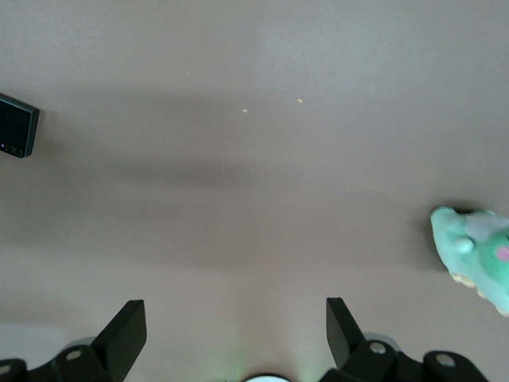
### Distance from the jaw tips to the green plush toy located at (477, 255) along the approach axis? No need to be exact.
25 cm

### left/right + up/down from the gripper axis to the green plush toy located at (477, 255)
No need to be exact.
right: 32 cm / down: 6 cm

